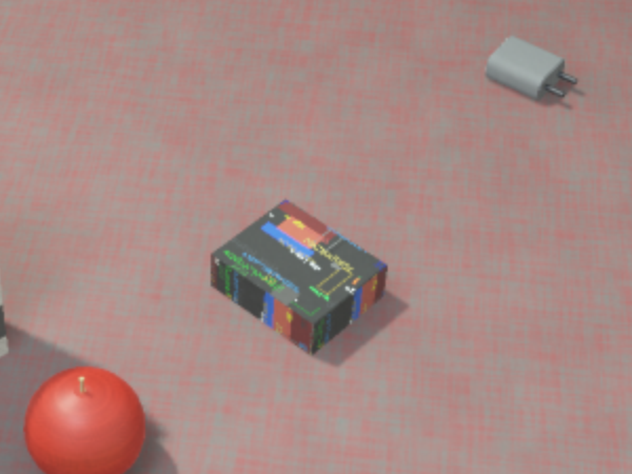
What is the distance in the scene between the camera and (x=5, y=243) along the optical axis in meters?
1.005

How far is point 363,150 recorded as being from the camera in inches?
42.88

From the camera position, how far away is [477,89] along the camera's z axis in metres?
1.144

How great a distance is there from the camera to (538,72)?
3.702 feet

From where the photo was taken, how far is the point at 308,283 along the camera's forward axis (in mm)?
955

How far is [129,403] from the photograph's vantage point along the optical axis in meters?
0.851

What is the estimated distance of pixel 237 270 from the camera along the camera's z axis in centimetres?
95.9
